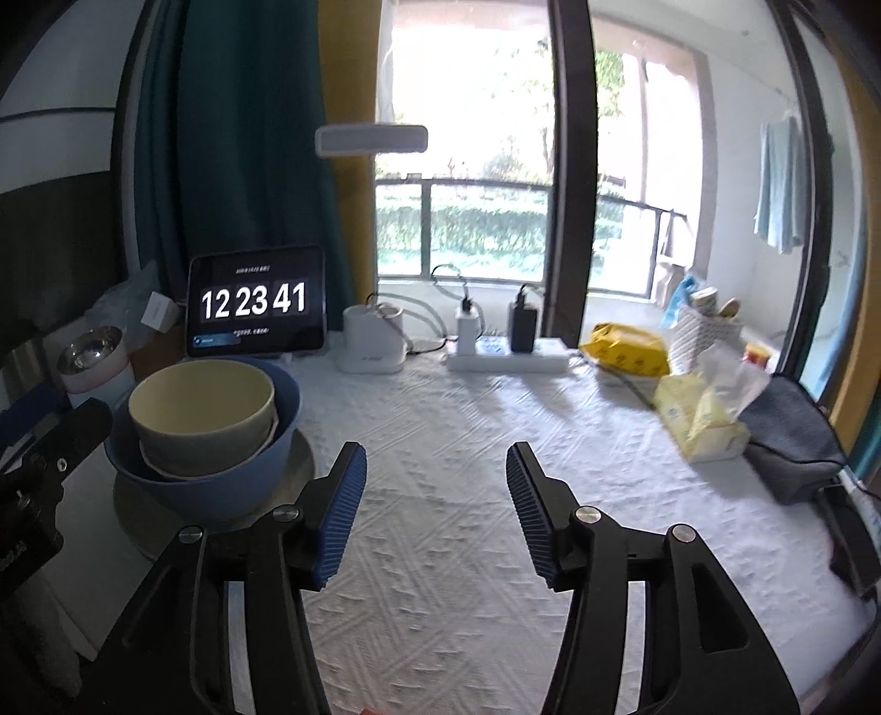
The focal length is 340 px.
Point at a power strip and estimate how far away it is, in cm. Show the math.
Pixel: (549, 356)
Opposite edges: (445, 354), (570, 355)
Apparent span = sqrt((570 - 445)^2 + (355 - 354)^2) = 125 px
Physical span: about 18.8 cm
Distance = focal length * physical span / apparent span = 340 * 18.8 / 125 = 51.1 cm
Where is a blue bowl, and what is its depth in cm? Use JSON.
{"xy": [230, 495], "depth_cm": 16.9}
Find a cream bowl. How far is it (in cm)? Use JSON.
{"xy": [200, 416], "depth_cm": 22.8}
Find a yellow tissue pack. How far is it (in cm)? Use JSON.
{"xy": [625, 348], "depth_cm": 43.2}
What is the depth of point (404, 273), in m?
2.101
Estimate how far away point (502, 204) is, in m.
1.836
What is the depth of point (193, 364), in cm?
23.7
